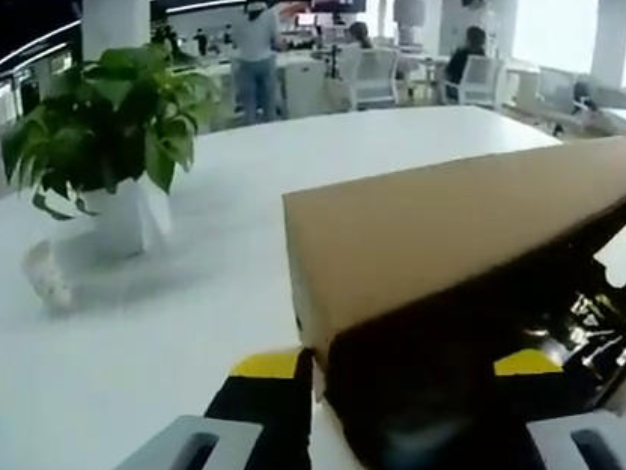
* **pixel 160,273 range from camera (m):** 0.425
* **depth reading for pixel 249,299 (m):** 0.379
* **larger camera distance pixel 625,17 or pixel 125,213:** pixel 625,17
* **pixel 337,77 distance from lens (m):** 2.885
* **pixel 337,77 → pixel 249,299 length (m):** 2.996
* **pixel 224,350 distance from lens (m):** 0.318
